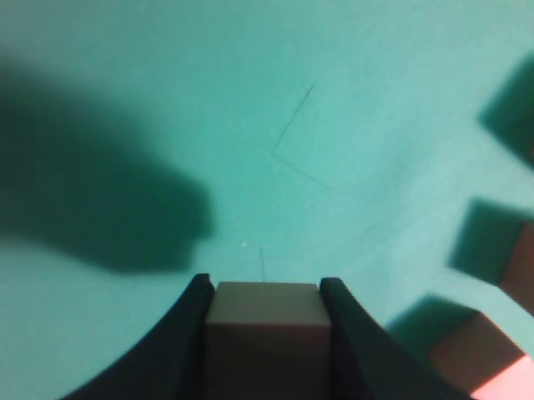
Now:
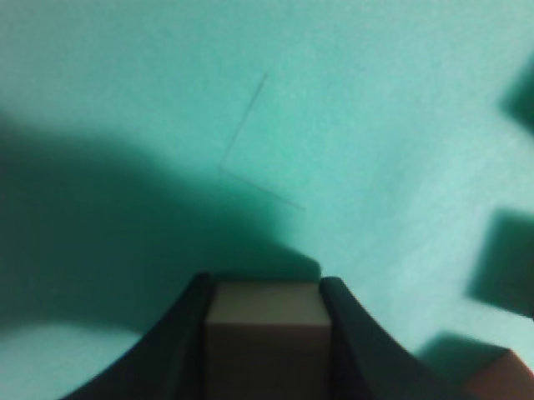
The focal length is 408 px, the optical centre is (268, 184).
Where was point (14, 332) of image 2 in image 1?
[96, 273]
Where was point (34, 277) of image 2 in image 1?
[120, 228]
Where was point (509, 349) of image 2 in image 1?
[480, 311]
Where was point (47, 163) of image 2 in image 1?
[144, 140]
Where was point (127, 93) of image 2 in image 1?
[210, 92]
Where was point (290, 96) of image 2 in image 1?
[327, 102]
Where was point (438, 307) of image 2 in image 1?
[426, 273]
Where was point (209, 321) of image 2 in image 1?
on the gripper
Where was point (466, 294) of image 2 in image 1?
[447, 264]
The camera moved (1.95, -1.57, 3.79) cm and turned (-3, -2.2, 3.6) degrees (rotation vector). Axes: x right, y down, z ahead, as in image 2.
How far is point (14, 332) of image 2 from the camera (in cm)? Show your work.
Match in image 1: (96, 273)
Lens distortion: small
Corrected for the turn = (96, 273) rotated by (3, 2.2, -3.6) degrees = (121, 260)
Parallax in x = 121 − 14 = 107 px
Pixels from centre = 121 − 268 = -147 px
Depth = (focal length × move right − pixels from centre × move ahead) ÷ parallax = (408 × 1.95 − (-147) × 3.79) ÷ 107 = (795.6 − (-557.13)) ÷ 107 = 1352.73 ÷ 107 = 12.6 cm
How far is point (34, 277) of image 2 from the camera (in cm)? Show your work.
Match in image 1: (120, 228)
Lens distortion: small
Corrected for the turn = (120, 228) rotated by (3, 2.2, -3.6) degrees = (140, 215)
Parallax in x = 140 − 34 = 106 px
Pixels from centre = 140 − 268 = -128 px
Depth = (focal length × move right − pixels from centre × move ahead) ÷ parallax = (408 × 1.95 − (-128) × 3.79) ÷ 106 = (795.6 − (-485.12)) ÷ 106 = 1280.72 ÷ 106 = 12.1 cm
